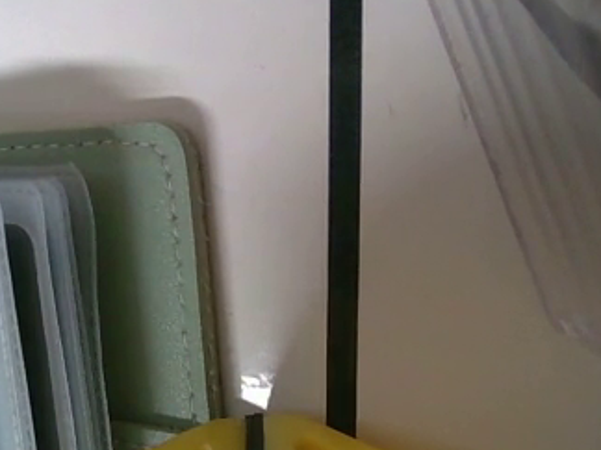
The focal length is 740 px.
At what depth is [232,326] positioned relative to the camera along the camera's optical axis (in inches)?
3.79

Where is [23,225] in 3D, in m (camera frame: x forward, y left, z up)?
(0.090, 0.035, 0.000)

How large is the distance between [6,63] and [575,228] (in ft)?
0.263

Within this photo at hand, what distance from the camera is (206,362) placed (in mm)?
97

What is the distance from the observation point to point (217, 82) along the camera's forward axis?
9.0 centimetres

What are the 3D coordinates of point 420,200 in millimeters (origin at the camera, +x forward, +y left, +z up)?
(82, -13, 3)

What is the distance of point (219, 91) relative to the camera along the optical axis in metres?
0.090

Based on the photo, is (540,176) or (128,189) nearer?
(540,176)

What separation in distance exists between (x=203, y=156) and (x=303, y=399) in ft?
0.109

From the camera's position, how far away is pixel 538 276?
7.9cm

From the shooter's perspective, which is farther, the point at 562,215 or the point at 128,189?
the point at 128,189

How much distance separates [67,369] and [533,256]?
6.0cm

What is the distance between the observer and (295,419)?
90 millimetres

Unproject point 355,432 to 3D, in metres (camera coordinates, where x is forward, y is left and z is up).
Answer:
(0.092, -0.007, -0.025)

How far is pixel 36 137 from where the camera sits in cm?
10.4

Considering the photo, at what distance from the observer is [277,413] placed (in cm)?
8.9

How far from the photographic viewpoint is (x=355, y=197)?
0.280 feet

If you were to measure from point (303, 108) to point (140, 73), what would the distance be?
0.078 ft

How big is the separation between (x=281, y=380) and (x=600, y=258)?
41mm
